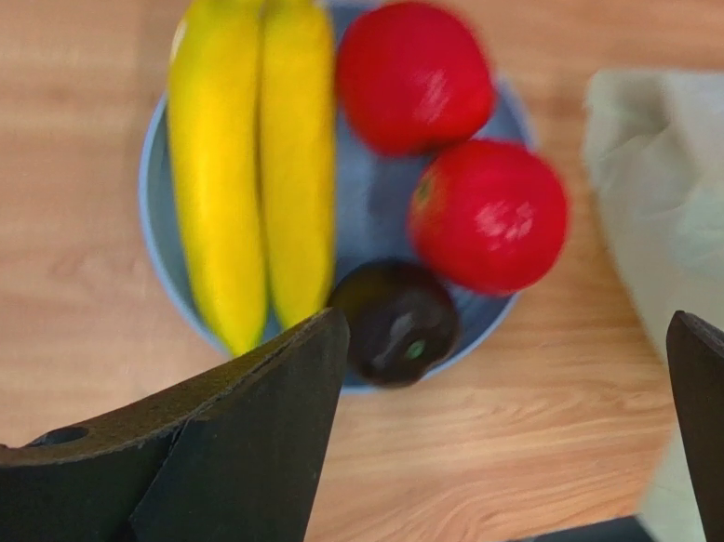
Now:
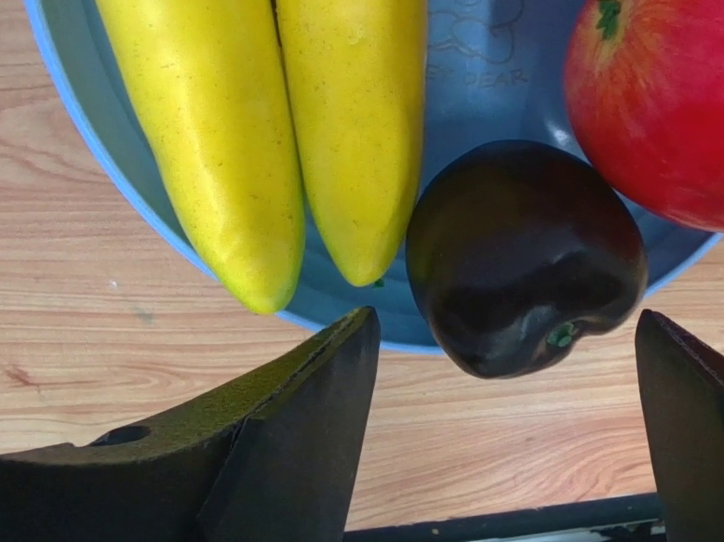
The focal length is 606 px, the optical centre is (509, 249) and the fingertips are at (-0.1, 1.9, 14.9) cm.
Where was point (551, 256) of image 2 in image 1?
[407, 304]
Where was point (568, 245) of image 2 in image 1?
[415, 299]
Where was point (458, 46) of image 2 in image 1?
[352, 217]
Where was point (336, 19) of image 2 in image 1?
[292, 195]
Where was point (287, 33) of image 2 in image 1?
[266, 204]
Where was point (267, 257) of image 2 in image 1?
[247, 316]
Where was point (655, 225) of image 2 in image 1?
[461, 295]
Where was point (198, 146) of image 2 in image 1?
[220, 252]
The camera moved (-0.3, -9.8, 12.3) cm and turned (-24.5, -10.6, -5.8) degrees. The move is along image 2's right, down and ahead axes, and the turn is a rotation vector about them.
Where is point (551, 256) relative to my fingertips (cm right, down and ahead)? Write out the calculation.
In image 1: (407, 304)
Lens distortion: small
Corrected for the turn = (407, 304) rotated by (24.5, 10.6, 5.8) degrees = (528, 32)
Disparity in y = 32 − 256 = -224 px
Pixels from centre = 32 − 249 = -217 px
Depth = (focal length × move down − pixels from centre × move ahead) / disparity = (606 × (-9.8) − (-217) × 12.3) / (-224) = (-5938.8 − (-2669.1)) / (-224) = -3269.7 / (-224) = 14.6 cm
Right of the camera = (x − centre x) × depth / focal length = (551 − 509) × 14.6 / 606 = 1.0 cm
Down from the camera = (y − centre y) × depth / focal length = (256 − 249) × 14.6 / 606 = 0.2 cm
From the fingertips = (right, down, depth) − fingertips = (1.0, 0.2, 14.6) − (-0.1, 1.9, 14.9) = (1.1, -1.7, -0.3) cm
Between the fingers? maybe
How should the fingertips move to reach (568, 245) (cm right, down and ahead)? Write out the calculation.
In image 1: (415, 299)
Lens distortion: small
Corrected for the turn = (415, 299) rotated by (24.5, 10.6, 5.8) degrees = (536, 27)
Disparity in y = 27 − 245 = -218 px
Pixels from centre = 27 − 249 = -222 px
Depth = (focal length × move down − pixels from centre × move ahead) / disparity = (606 × (-9.8) − (-222) × 12.3) / (-218) = (-5938.8 − (-2730.6)) / (-218) = -3208.2 / (-218) = 14.7 cm
Right of the camera = (x − centre x) × depth / focal length = (568 − 509) × 14.7 / 606 = 1.4 cm
Down from the camera = (y − centre y) × depth / focal length = (245 − 249) × 14.7 / 606 = -0.1 cm
From the fingertips = (right, down, depth) − fingertips = (1.4, -0.1, 14.7) − (-0.1, 1.9, 14.9) = (1.5, -2.0, -0.2) cm
Between the fingers? maybe
